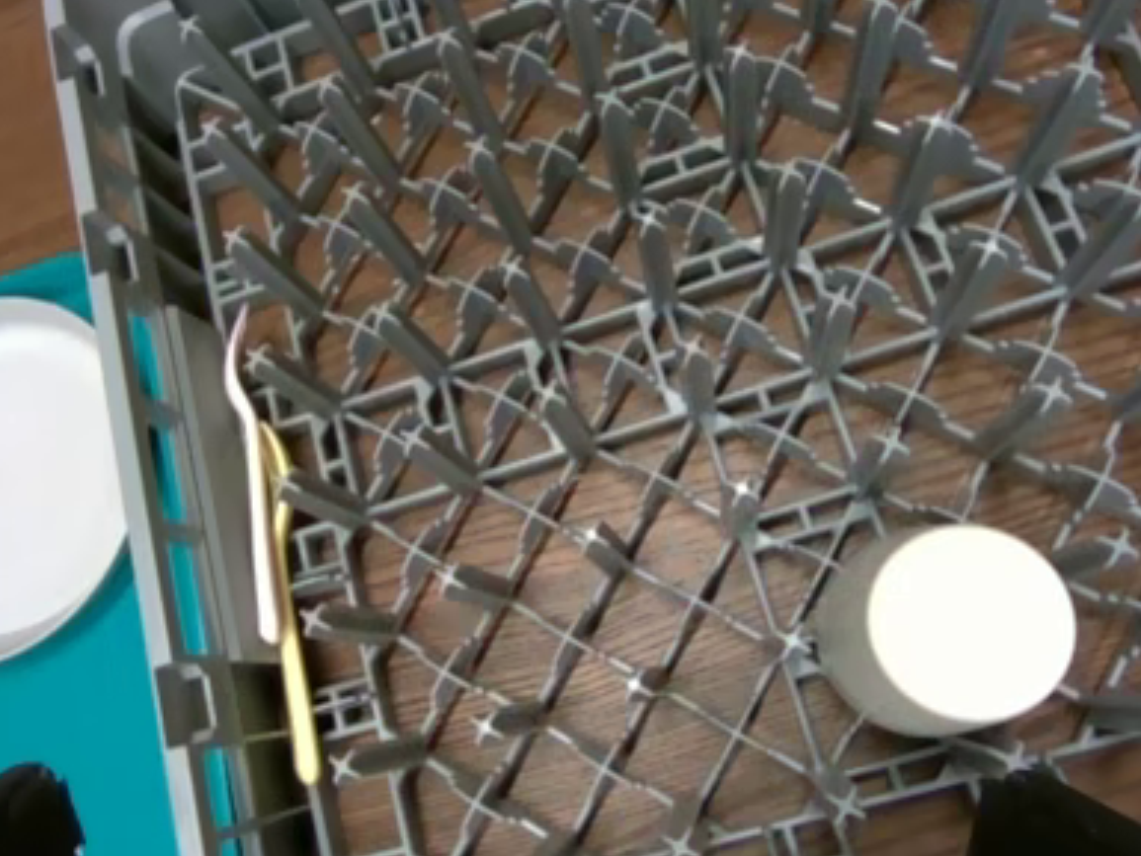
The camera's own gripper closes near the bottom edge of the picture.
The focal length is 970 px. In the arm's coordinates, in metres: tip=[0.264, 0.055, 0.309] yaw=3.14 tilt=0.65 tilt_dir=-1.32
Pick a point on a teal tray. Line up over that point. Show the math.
Teal tray: pixel (51, 709)
Going straight down, the gripper lands at: (667, 702)
Gap right in the picture ≈ -0.291 m
Gap up in the picture ≈ -0.009 m
Picture right, in the arm's axes = (cos(yaw), sin(yaw)) = (cos(3.14), sin(3.14)) = (-1.000, 0.002)
Picture up, in the arm's axes = (-sin(yaw), cos(yaw)) = (-0.002, -1.000)
Move = gap right · picture right + gap up · picture up = -0.291 · (-1.000, 0.002) + (-0.009) · (-0.002, -1.000) = (0.291, 0.008) m
Goal = tip + move = (0.264, 0.055) + (0.291, 0.008) = (0.555, 0.063) m
Length of the move = √(0.291² + 0.008²) = 0.291 m
Lined up before moving (within 0.02 m)? 0.291 ≥ 0.02, so no
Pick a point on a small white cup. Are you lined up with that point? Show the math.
Small white cup: pixel (940, 623)
Going straight down, the gripper lands at: (667, 702)
Gap right in the picture ≈ 0.084 m
Gap up in the picture ≈ 0.027 m
Picture right, in the arm's axes = (cos(yaw), sin(yaw)) = (cos(3.14), sin(3.14)) = (-1.000, 0.002)
Picture up, in the arm's axes = (-sin(yaw), cos(yaw)) = (-0.002, -1.000)
Move = gap right · picture right + gap up · picture up = 0.084 · (-1.000, 0.002) + 0.027 · (-0.002, -1.000) = (-0.084, -0.027) m
Goal = tip + move = (0.264, 0.055) + (-0.084, -0.027) = (0.180, 0.028) m
Length of the move = √((-0.084)² + (-0.027)²) = 0.088 m
Lined up (within 0.02 m)? 0.088 ≥ 0.02, so no
